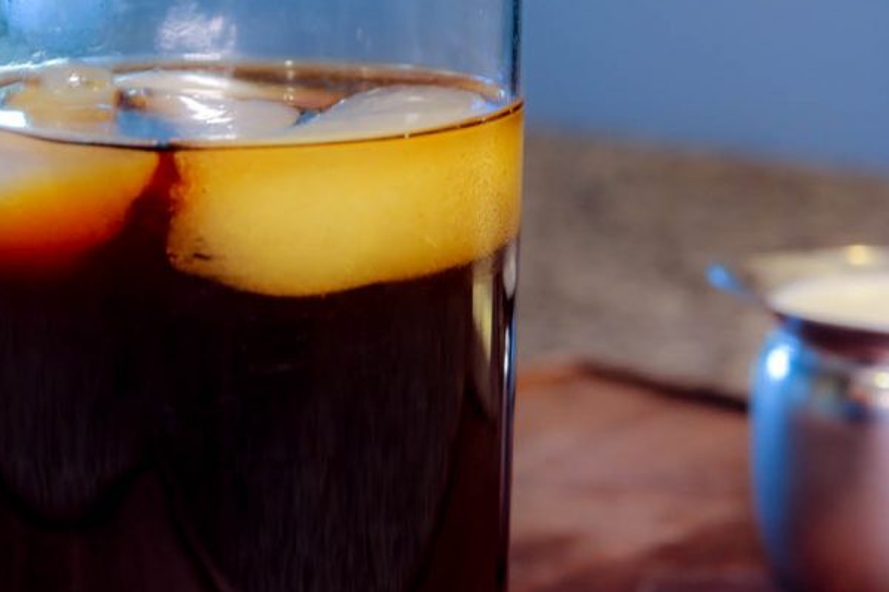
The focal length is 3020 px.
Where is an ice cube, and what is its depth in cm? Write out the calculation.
Position in the image: (345, 207)
Edge pixels: (170, 231), (519, 183)
Apparent size = sqrt((519 - 170)^2 + (231 - 183)^2) = 352 px
Real size ≈ 4.1 cm
Depth = focal length * real size / apparent size = 3020 * 4.1 / 352 = 35.2 cm
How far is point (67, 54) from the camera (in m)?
0.361
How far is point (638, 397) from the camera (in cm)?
57.6
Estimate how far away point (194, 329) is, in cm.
34.9
